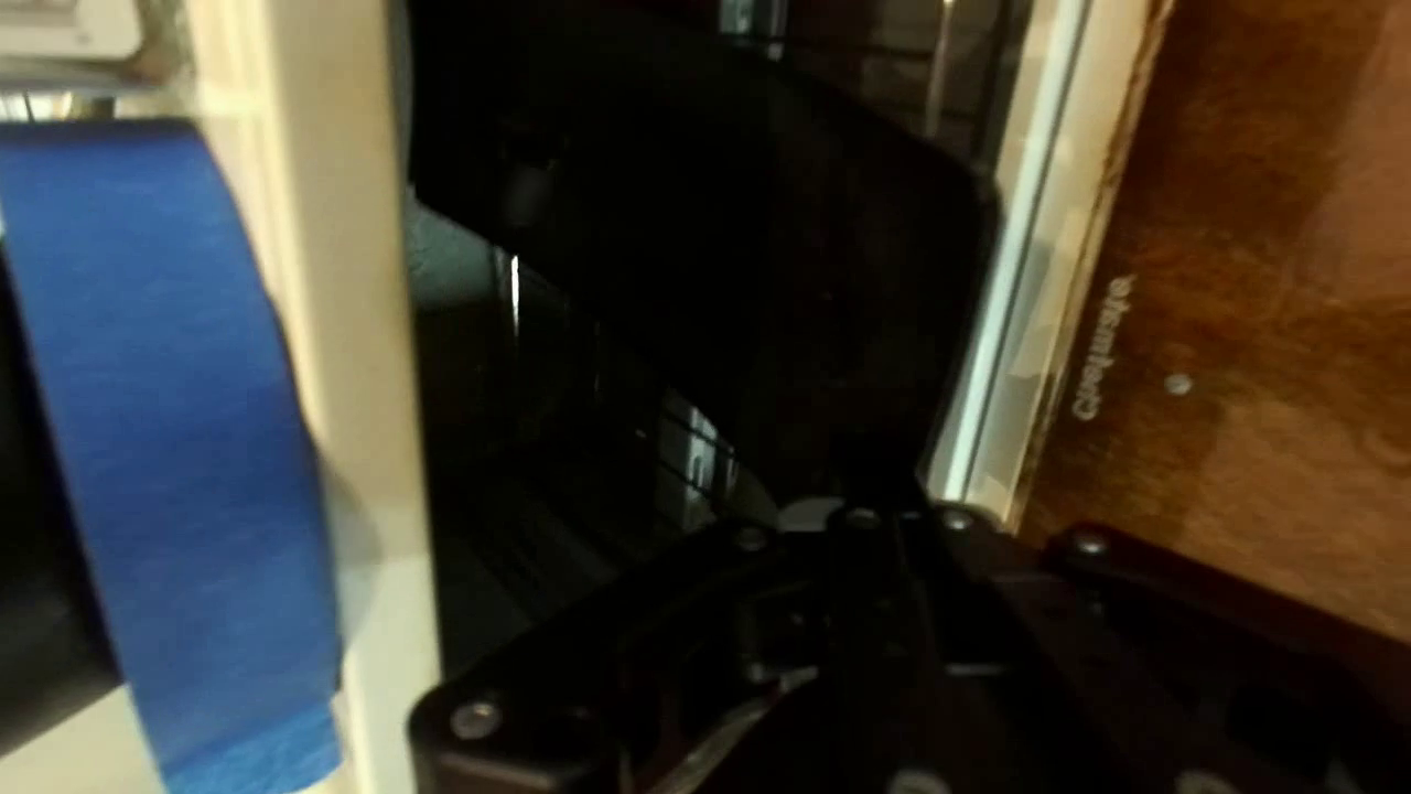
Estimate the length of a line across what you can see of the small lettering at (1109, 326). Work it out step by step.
Actual span ≈ 3.9 cm
Edges: (1081, 421), (1125, 275)
Span in the image = √((1125 − 1081)² + (421 − 275)²) = 152 px
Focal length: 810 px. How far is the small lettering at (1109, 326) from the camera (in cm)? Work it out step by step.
Depth = focal length × actual span ÷ span in the image = 810 × 3.9 ÷ 152 = 20.8 cm
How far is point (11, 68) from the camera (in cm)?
10.3
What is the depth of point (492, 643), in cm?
27.5
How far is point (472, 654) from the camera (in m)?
0.271
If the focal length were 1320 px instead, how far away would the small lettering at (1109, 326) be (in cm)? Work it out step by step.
Depth = focal length × actual span ÷ span in the image = 1320 × 3.9 ÷ 152 = 33.9 cm
